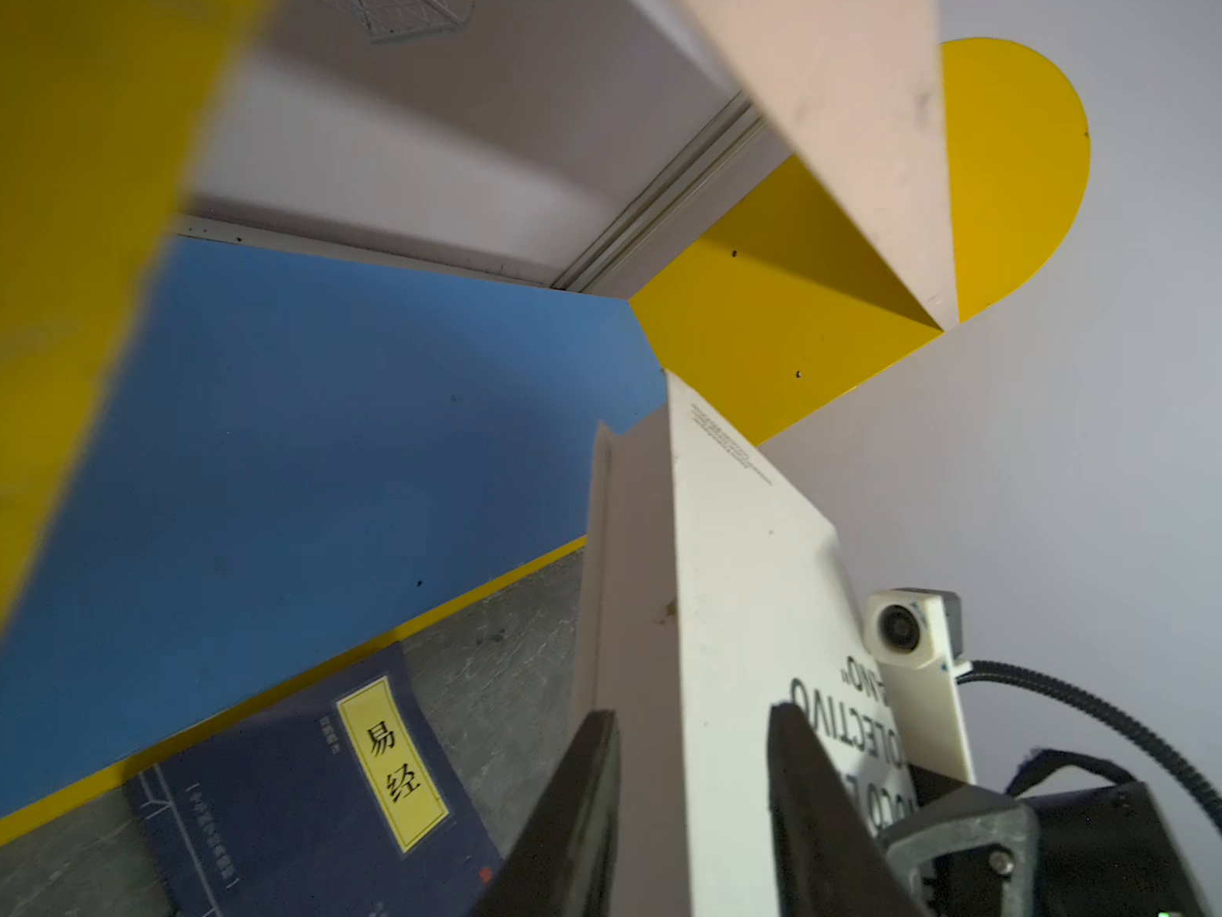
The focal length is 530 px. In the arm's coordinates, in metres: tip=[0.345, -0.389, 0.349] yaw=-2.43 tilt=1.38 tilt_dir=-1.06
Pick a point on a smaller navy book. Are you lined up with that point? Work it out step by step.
Smaller navy book: at (314, 811)
Spot straight below the gripper: (275, 897)
Gap right in the image ≈ 0.039 m
Gap up in the image ≈ 0.052 m
Image right, in the arm's axes = (cos(yaw), sin(yaw)) = (cos(-2.43), sin(-2.43)) = (-0.757, -0.653)
Image up, in the arm's axes = (-sin(yaw), cos(yaw)) = (0.653, -0.757)
Move = gap right × image right + gap up × image up = 0.039 × (-0.757, -0.653) + 0.052 × (0.653, -0.757) = (0.004, -0.065) m
Target = tip + move = (0.345, -0.389) + (0.004, -0.065) = (0.349, -0.454) m
Distance to move = √(0.004² + (-0.065)²) = 0.065 m
Lined up (within 0.02 m)? 0.065 ≥ 0.02, so no
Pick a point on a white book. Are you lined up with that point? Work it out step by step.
White book: at (718, 630)
Spot straight below the gripper: (275, 897)
Gap right in the image ≈ 0.039 m
Gap up in the image ≈ 0.044 m
Image right, in the arm's axes = (cos(yaw), sin(yaw)) = (cos(-2.43), sin(-2.43)) = (-0.757, -0.653)
Image up, in the arm's axes = (-sin(yaw), cos(yaw)) = (0.653, -0.757)
Move = gap right × image right + gap up × image up = 0.039 × (-0.757, -0.653) + 0.044 × (0.653, -0.757) = (-0.001, -0.059) m
Target = tip + move = (0.345, -0.389) + (-0.001, -0.059) = (0.344, -0.448) m
Distance to move = √((-0.001)² + (-0.059)²) = 0.059 m
Lined up (within 0.02 m)? 0.059 ≥ 0.02, so no
